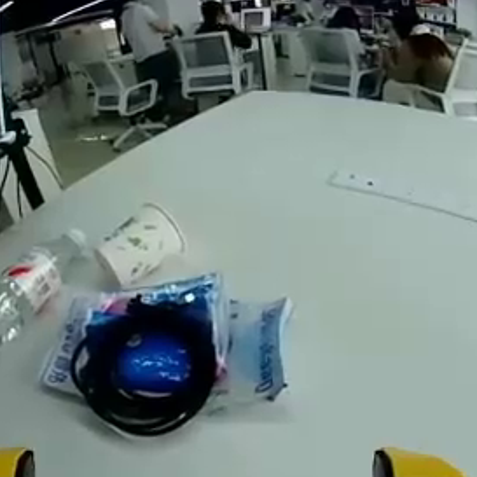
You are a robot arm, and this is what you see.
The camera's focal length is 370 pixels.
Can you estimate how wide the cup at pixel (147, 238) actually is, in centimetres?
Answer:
That'd be about 5.9 centimetres.
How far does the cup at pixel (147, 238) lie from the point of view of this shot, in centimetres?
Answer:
The depth is 37.0 centimetres.
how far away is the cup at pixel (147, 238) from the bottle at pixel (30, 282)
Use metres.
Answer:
Somewhere around 0.132 metres.
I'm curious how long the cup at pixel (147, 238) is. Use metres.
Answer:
Around 0.084 metres long.
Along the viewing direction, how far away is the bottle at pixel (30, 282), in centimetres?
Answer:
Looks like 36.2 centimetres.
